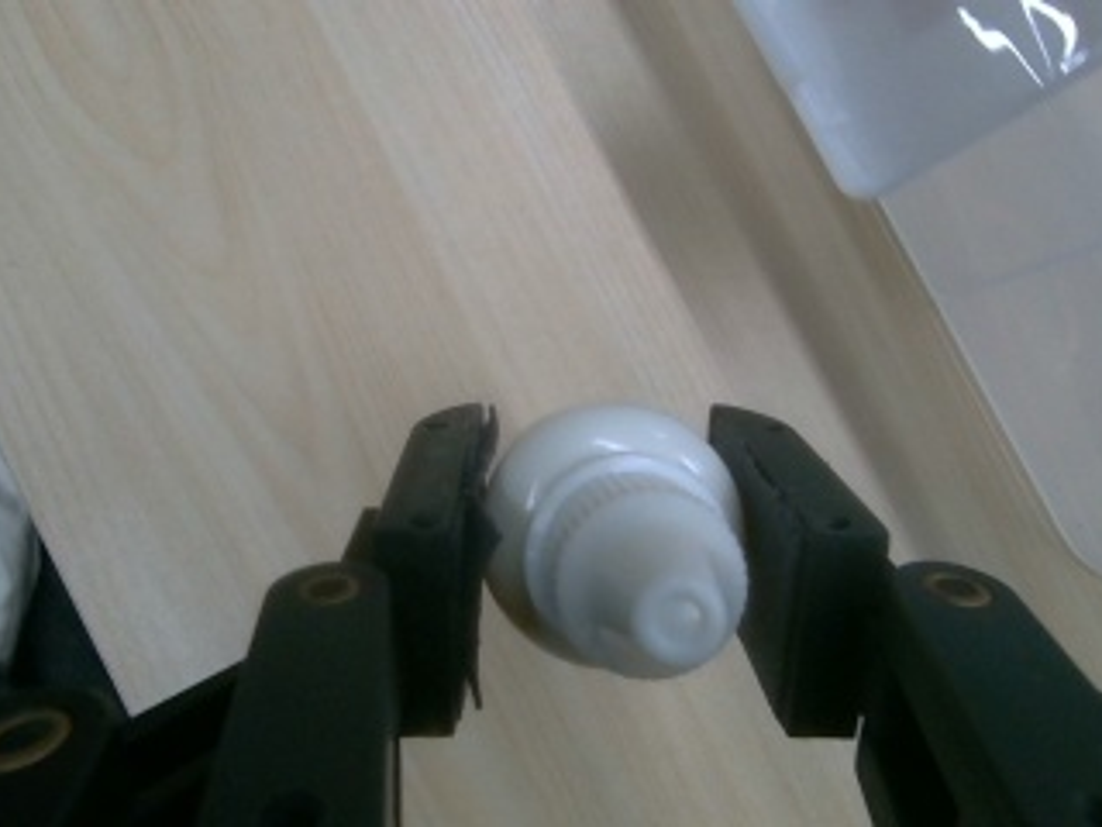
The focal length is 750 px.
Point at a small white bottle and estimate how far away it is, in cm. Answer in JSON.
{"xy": [614, 577], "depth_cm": 7.1}
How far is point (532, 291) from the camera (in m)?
0.18
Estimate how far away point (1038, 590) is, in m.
0.19
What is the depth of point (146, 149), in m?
0.17
